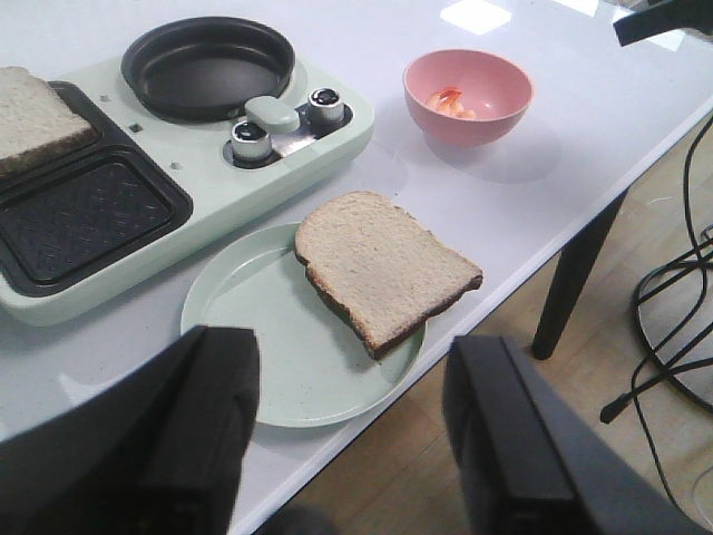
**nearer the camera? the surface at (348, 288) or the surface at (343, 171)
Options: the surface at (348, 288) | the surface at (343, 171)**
the surface at (348, 288)

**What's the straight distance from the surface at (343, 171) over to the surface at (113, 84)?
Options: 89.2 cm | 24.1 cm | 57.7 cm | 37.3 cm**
24.1 cm

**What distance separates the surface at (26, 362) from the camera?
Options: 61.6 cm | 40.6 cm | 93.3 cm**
40.6 cm

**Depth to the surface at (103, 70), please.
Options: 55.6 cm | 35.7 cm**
55.6 cm

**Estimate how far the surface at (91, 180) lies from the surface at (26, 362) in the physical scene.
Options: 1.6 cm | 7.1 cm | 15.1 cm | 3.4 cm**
15.1 cm

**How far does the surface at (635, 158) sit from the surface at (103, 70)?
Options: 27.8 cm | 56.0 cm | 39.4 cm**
56.0 cm

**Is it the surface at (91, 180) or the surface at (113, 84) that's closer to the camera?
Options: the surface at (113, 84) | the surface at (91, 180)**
the surface at (91, 180)

